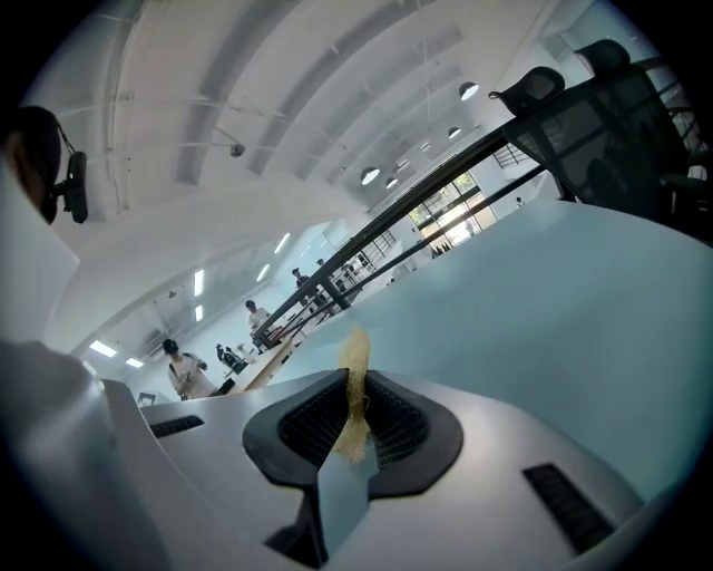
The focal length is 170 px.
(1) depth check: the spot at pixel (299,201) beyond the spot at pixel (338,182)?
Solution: no
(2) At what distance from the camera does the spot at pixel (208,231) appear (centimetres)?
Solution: 207 centimetres
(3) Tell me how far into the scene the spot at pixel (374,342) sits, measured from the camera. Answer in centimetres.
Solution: 40 centimetres
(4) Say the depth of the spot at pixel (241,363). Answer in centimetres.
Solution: 336 centimetres
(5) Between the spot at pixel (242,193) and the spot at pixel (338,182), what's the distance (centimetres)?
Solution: 338 centimetres
